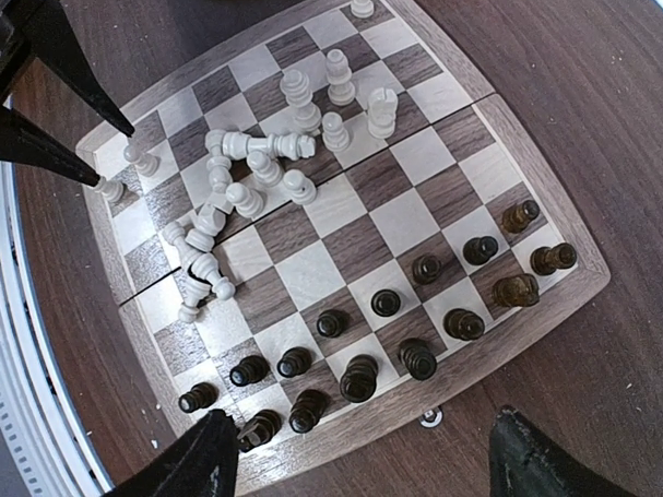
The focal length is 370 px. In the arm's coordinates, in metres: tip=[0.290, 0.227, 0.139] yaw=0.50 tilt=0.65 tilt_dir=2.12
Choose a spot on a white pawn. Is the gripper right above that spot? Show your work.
White pawn: pixel (302, 190)
Where the gripper would land: (365, 391)
Offset right in the image ~ -0.034 m
Offset up in the image ~ 0.099 m
Image right, in the arm's axes = (cos(yaw), sin(yaw)) = (cos(0.50), sin(0.50)) = (0.878, 0.479)
Image up, in the arm's axes = (-sin(yaw), cos(yaw)) = (-0.479, 0.878)
Move = offset right * image right + offset up * image up = -0.034 * (0.878, 0.479) + 0.099 * (-0.479, 0.878) = (-0.077, 0.071) m
Goal = tip + move = (0.290, 0.227) + (-0.077, 0.071) = (0.213, 0.298) m
Length of the move = sqrt((-0.077)**2 + 0.071**2) = 0.105 m
Lined up (within 0.02 m)? 0.105 >= 0.02, so no
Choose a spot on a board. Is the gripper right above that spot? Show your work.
Board: pixel (406, 196)
Where the gripper would land: (365, 391)
Offset right in the image ~ 0.024 m
Offset up in the image ~ 0.100 m
Image right, in the arm's axes = (cos(yaw), sin(yaw)) = (cos(0.50), sin(0.50)) = (0.878, 0.479)
Image up, in the arm's axes = (-sin(yaw), cos(yaw)) = (-0.479, 0.878)
Move = offset right * image right + offset up * image up = 0.024 * (0.878, 0.479) + 0.100 * (-0.479, 0.878) = (-0.027, 0.099) m
Goal = tip + move = (0.290, 0.227) + (-0.027, 0.099) = (0.263, 0.326) m
Length of the move = sqrt((-0.027)**2 + 0.099**2) = 0.103 m
Lined up (within 0.02 m)? 0.103 >= 0.02, so no
